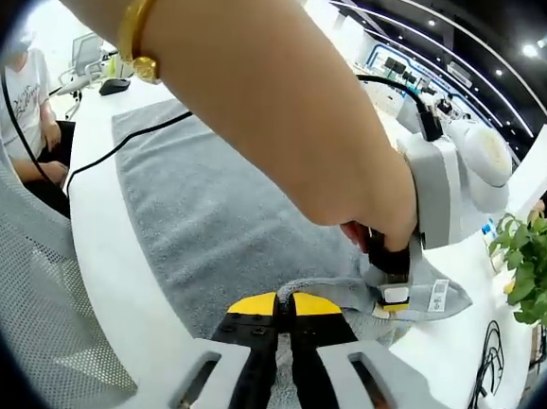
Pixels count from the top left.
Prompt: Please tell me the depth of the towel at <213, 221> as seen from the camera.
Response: The depth at the towel at <213, 221> is 211 millimetres.

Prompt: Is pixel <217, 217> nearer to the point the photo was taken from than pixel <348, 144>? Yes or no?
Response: no

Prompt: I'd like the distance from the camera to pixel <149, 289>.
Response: The depth of pixel <149, 289> is 146 millimetres.

